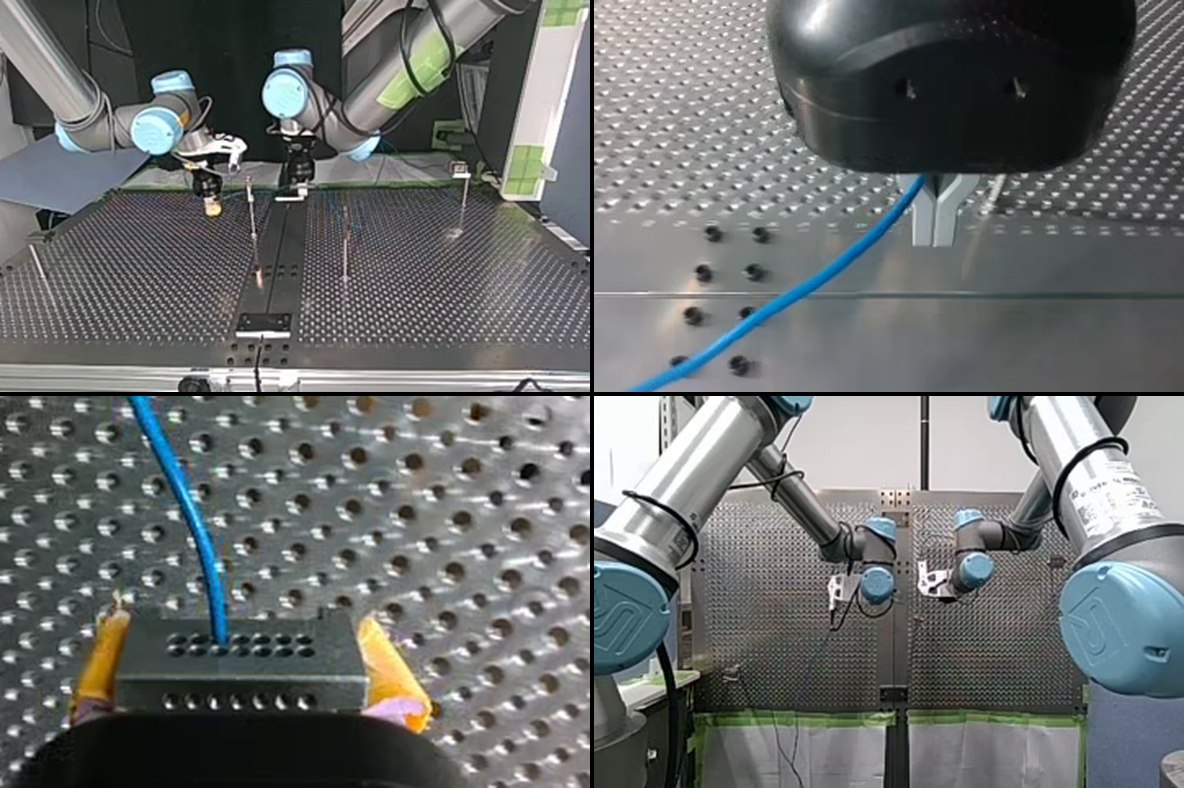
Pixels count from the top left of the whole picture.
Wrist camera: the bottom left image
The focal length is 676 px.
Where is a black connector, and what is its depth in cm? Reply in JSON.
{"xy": [242, 667], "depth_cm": 10.8}
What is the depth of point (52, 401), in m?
0.277
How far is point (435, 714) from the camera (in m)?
0.281
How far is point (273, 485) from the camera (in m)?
0.265
